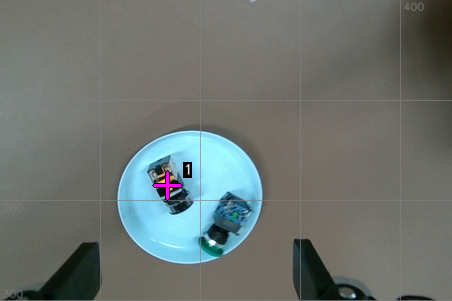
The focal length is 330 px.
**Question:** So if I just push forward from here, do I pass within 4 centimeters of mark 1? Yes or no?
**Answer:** no

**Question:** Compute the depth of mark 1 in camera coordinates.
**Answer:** About 39.2 centimeters from the camera.

